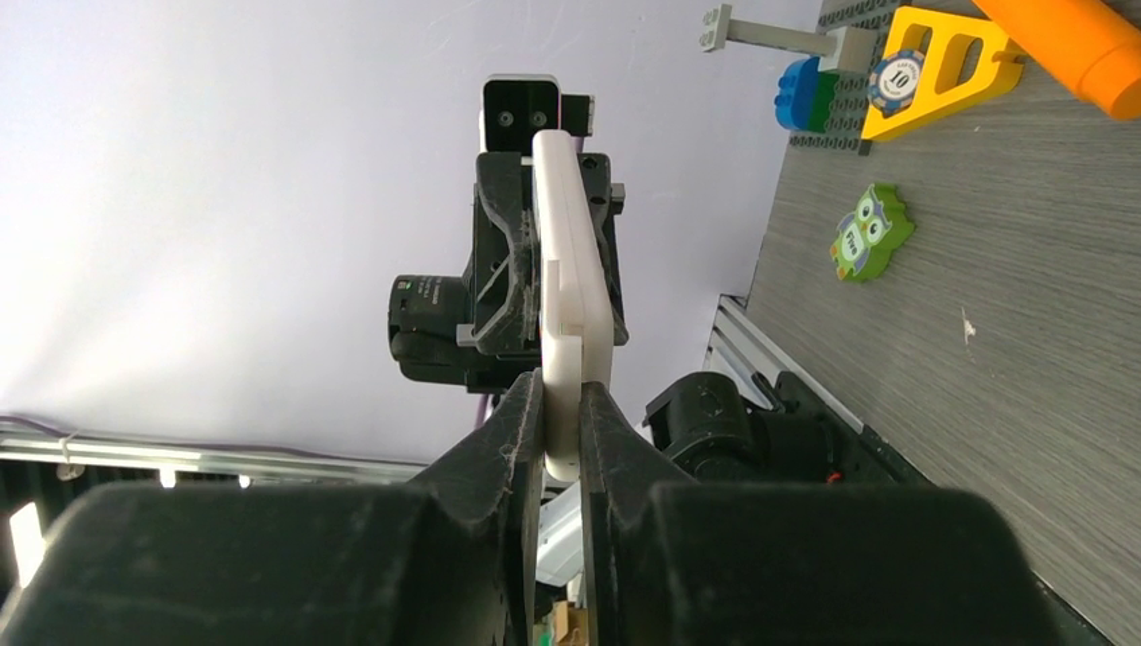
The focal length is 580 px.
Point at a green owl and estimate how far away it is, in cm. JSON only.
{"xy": [873, 229], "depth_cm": 42.8}
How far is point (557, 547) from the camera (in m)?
0.527
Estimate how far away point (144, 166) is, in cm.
65.1
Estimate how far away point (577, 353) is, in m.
0.134
